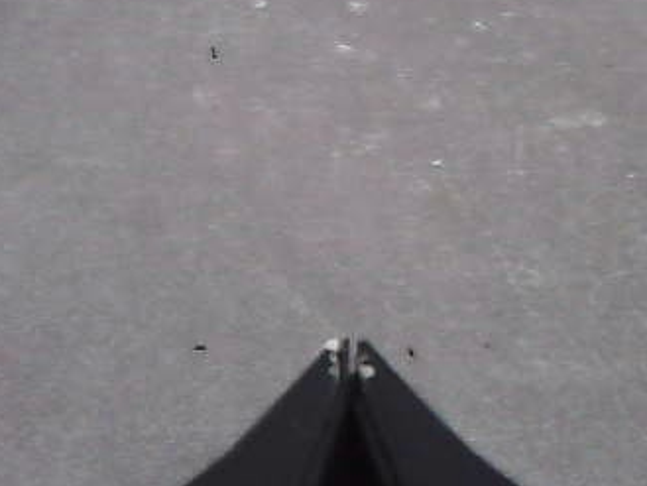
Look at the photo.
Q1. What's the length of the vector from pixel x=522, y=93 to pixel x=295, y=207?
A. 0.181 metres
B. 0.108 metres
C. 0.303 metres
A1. A

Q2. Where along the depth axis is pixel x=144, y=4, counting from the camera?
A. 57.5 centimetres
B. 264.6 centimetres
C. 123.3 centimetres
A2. A

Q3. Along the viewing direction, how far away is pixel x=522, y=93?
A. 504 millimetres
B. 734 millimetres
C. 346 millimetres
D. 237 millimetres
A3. A

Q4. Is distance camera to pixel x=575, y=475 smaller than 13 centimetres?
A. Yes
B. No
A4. B

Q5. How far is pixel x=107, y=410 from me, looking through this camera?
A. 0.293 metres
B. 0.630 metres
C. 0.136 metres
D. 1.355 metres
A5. A

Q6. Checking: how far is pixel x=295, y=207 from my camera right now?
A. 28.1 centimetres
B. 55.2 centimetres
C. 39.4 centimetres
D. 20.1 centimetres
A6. C

